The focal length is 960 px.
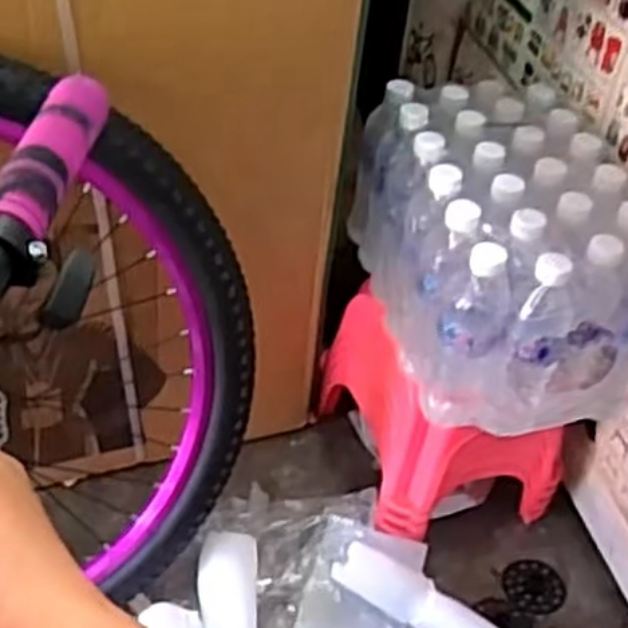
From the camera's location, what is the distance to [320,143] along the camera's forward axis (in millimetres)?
1013

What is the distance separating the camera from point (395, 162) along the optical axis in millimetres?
1077

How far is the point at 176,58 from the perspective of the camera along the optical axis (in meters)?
0.909

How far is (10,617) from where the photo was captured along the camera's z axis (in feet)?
1.039

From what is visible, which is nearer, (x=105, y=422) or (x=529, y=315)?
(x=529, y=315)

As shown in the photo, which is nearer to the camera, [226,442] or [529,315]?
[529,315]

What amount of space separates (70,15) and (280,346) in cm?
49.5

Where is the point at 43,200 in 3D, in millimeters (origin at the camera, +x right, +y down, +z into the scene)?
(-128, -54, 452)

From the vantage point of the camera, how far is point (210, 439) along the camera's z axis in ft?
3.300

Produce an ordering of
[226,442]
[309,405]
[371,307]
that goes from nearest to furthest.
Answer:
[226,442] → [371,307] → [309,405]

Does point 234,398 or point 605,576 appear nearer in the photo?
point 234,398

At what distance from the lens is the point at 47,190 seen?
45.3 cm

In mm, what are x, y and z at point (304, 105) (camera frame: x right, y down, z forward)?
(-10, -210, 978)

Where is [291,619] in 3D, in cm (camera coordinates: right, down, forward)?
(-2.6, 34.9, 108.9)

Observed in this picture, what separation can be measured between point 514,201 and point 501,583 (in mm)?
490

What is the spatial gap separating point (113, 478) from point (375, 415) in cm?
34.9

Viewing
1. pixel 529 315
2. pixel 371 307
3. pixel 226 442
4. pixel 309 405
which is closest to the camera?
pixel 529 315

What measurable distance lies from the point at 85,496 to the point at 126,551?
7.11 inches

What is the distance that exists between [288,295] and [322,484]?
0.949 feet

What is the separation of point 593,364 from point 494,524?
0.350m

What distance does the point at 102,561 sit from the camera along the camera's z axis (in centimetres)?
100.3

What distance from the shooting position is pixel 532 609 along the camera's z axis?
3.783 feet

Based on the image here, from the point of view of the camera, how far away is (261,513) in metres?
1.212
